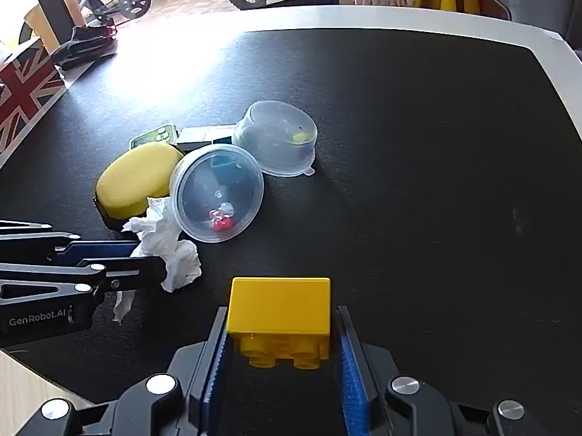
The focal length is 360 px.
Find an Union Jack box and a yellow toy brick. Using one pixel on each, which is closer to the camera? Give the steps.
Union Jack box: pixel (33, 82), depth ≈ 40.7 cm
Yellow toy brick: pixel (278, 319), depth ≈ 10.6 cm
Compare the depths: 10.6 < 40.7
Closer: yellow toy brick
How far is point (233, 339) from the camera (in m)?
0.108
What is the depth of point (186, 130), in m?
0.291
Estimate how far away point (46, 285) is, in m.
0.132
